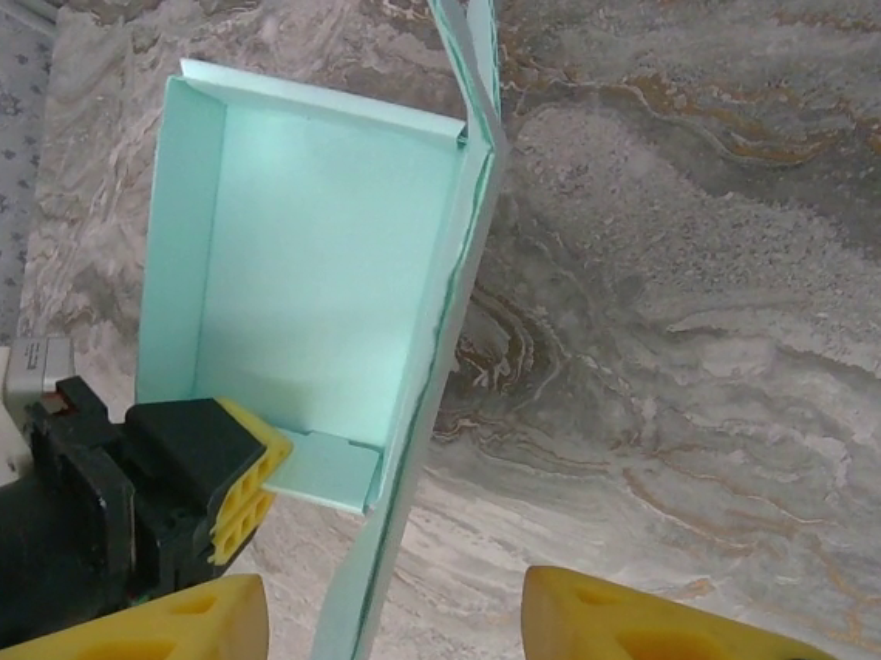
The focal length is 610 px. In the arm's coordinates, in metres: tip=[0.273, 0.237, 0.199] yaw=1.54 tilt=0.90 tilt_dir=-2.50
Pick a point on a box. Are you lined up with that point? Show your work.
Box: pixel (319, 217)
Where the gripper would land if lowered straight down: (684, 537)
Error right in the picture ≈ -0.103 m
Error up in the picture ≈ 0.132 m
Picture right, in the arm's axes = (cos(yaw), sin(yaw)) = (cos(1.54), sin(1.54)) = (0.031, 1.000)
Picture up, in the arm's axes = (-sin(yaw), cos(yaw)) = (-1.000, 0.031)
Move = error right · picture right + error up · picture up = -0.103 · (0.031, 1.000) + 0.132 · (-1.000, 0.031) = (-0.135, -0.099) m
Goal = tip + move = (0.273, 0.237) + (-0.135, -0.099) = (0.138, 0.138) m
Distance to move = √((-0.135)² + (-0.099)²) = 0.167 m
Lined up (within 0.02 m)? 0.167 ≥ 0.02, so no
